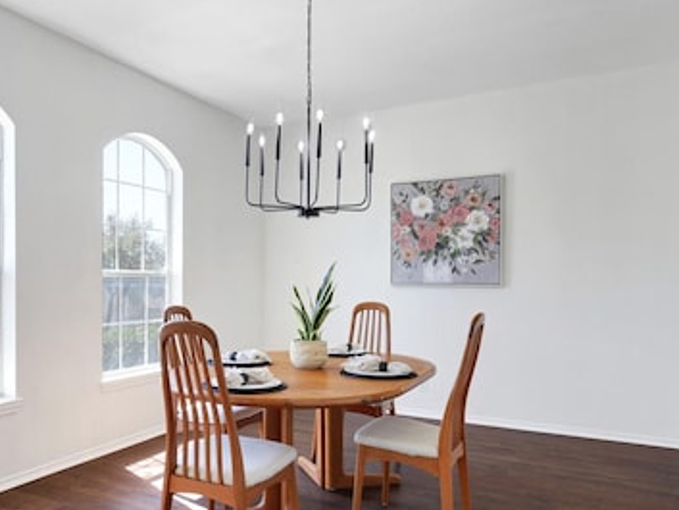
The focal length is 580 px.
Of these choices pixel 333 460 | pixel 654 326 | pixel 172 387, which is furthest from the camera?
pixel 654 326

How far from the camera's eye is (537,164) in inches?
192

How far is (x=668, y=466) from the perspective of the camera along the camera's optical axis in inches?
158

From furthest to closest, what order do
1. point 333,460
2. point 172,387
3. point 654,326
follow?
point 654,326
point 333,460
point 172,387

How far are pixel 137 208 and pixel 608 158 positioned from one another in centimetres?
347

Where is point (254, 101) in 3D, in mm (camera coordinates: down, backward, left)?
(-1304, -4962, 744)

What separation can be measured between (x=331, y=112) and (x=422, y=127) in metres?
0.81

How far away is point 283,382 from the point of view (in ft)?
8.49

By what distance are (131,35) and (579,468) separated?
385 cm

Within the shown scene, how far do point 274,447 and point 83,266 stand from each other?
6.19ft

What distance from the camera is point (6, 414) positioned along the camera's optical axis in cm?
296

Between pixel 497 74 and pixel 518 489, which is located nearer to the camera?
pixel 518 489

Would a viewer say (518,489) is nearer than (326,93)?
Yes

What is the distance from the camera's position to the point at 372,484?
3270 mm

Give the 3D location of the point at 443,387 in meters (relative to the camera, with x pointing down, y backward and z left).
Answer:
(1.12, -5.09, -0.83)

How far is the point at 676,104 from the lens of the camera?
4559 mm

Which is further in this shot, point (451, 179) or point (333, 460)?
point (451, 179)

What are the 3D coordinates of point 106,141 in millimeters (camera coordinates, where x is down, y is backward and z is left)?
(-769, -3767, 1579)

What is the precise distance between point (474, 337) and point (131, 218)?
8.55ft

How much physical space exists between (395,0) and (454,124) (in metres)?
1.95

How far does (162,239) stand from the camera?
14.6ft

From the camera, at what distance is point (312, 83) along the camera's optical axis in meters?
4.52

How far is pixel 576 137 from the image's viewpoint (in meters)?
4.78
